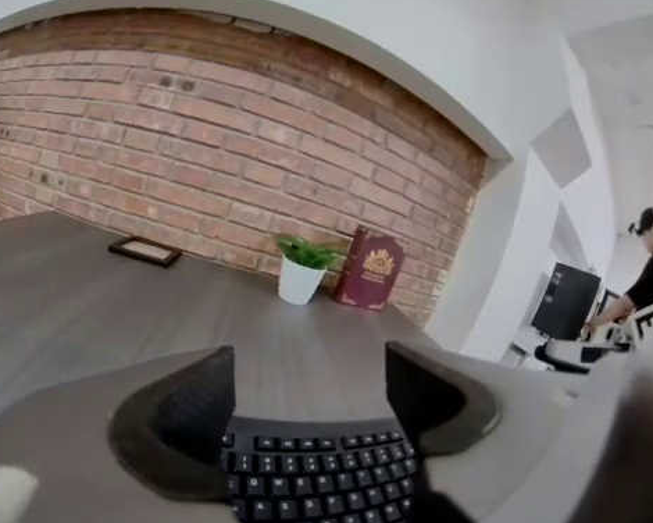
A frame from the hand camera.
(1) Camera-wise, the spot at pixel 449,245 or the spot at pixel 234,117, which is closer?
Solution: the spot at pixel 234,117
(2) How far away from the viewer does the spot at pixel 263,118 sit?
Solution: ~456 mm
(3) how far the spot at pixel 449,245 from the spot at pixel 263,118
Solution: ~768 mm
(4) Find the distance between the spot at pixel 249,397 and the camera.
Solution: ~210 mm
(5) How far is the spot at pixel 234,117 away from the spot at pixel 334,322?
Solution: ~564 mm
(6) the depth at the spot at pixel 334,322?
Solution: ~462 mm
